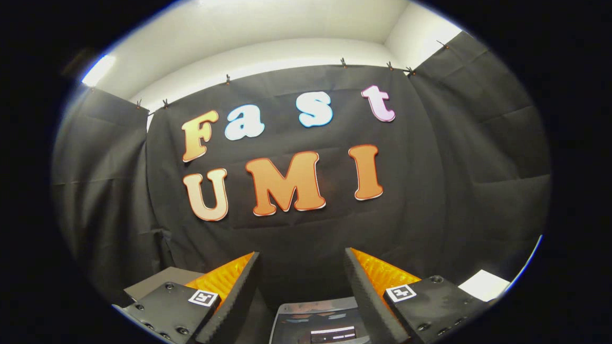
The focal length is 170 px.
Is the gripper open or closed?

It is open

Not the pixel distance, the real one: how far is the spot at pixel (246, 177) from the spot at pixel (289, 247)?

46.4 cm.

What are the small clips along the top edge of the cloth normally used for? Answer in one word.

Holding

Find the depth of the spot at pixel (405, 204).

81.6 cm.

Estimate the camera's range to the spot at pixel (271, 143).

83.9 cm.

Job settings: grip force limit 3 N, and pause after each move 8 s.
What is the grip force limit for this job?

The grip force limit is 3 N.

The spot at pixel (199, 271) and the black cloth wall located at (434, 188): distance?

160.7 cm.

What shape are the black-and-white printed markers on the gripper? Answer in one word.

Square

